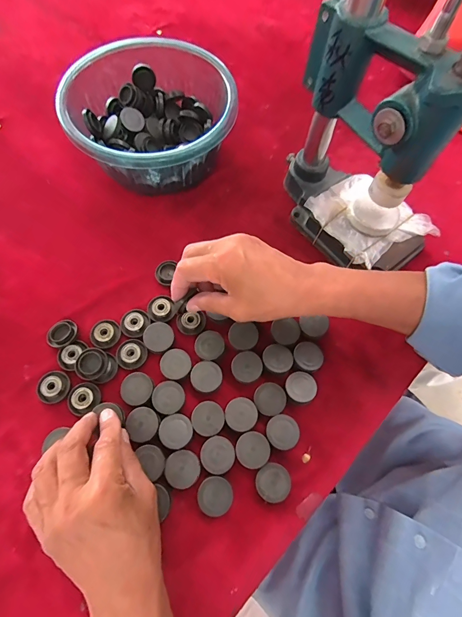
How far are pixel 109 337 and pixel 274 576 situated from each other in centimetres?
38.7

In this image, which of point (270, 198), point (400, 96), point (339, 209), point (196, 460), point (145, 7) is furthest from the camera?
point (145, 7)

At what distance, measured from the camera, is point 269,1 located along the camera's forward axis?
633 millimetres

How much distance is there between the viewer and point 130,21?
591 millimetres

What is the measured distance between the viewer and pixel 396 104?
267mm

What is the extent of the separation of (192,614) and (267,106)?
0.634 metres

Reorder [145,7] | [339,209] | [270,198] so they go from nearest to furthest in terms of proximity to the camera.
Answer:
1. [339,209]
2. [270,198]
3. [145,7]

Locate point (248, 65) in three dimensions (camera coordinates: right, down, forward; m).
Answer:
(0.030, -0.411, 0.549)

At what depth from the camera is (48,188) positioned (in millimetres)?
447

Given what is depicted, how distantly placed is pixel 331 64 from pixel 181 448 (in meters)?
0.388

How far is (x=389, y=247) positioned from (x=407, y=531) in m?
0.302

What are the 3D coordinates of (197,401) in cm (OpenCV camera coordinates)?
(-3.4, 9.6, 33.7)

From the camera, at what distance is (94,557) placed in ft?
0.766

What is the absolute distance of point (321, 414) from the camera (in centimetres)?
34.8

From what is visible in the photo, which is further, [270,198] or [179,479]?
[270,198]

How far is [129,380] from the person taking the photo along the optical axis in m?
0.336

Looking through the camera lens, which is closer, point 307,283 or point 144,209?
point 307,283

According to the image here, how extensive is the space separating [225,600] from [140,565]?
10.1 centimetres

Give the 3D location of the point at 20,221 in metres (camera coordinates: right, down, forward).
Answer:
(-0.279, -0.115, 0.432)

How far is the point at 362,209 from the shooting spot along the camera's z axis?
15.12 inches

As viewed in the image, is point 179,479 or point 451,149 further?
point 451,149

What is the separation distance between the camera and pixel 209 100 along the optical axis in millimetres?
462

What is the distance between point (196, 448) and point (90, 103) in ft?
1.521
